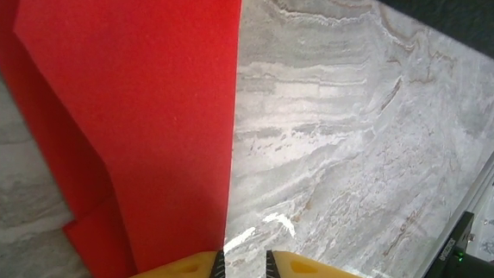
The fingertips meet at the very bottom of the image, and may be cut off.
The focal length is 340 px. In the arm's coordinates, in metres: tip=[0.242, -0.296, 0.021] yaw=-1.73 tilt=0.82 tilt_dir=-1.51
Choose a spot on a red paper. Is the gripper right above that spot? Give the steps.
Red paper: at (127, 24)
Where the gripper would land: (217, 253)
Gap right in the image ≈ -0.023 m
Gap up in the image ≈ 0.063 m
Image right, in the arm's axes = (cos(yaw), sin(yaw)) = (cos(-1.73), sin(-1.73)) = (-0.159, -0.987)
Image up, in the arm's axes = (-sin(yaw), cos(yaw)) = (0.987, -0.159)
Move = gap right × image right + gap up × image up = -0.023 × (-0.159, -0.987) + 0.063 × (0.987, -0.159) = (0.066, 0.013) m
Goal = tip + move = (0.242, -0.296) + (0.066, 0.013) = (0.308, -0.283) m
Distance to move = √(0.066² + 0.013²) = 0.067 m
Lined up (within 0.02 m)? 0.067 ≥ 0.02, so no
